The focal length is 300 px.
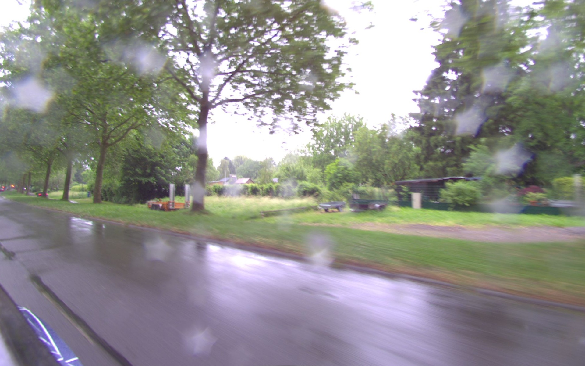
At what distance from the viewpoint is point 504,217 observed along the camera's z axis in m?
17.8

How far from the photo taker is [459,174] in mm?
30318

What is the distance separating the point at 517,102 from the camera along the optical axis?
26251 millimetres

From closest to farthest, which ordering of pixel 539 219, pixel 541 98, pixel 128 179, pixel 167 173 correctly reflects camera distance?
pixel 539 219 < pixel 541 98 < pixel 128 179 < pixel 167 173

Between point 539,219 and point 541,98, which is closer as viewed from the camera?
point 539,219

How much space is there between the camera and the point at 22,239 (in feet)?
29.3

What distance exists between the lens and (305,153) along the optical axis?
240ft

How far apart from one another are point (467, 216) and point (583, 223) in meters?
4.96

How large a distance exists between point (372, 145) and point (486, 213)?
646 inches

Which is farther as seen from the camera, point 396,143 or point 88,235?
point 396,143

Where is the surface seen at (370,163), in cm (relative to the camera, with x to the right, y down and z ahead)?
(1046, -231, 3874)

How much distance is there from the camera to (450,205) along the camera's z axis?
22.5 m

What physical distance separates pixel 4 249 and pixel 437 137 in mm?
32456

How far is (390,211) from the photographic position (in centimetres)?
2165

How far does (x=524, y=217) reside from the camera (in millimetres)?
17167

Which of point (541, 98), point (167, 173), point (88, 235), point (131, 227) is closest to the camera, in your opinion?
point (88, 235)

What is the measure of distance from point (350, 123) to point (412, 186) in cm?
3659

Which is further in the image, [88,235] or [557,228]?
[557,228]

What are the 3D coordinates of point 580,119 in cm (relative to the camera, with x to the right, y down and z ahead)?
(2401, -498, 2493)

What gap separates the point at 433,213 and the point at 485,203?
12.5ft

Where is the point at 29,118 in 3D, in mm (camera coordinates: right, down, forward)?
(-17246, -4121, 20282)

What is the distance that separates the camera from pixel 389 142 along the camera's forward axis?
36.2 m

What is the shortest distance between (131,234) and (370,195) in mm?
24660
